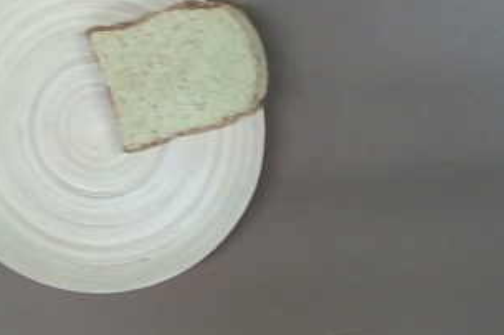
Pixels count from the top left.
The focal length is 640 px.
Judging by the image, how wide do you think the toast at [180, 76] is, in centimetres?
around 14 cm

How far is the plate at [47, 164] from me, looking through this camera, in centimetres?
around 60 cm

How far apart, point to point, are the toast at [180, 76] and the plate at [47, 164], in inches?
around 6 in

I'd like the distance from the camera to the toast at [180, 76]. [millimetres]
around 550 mm

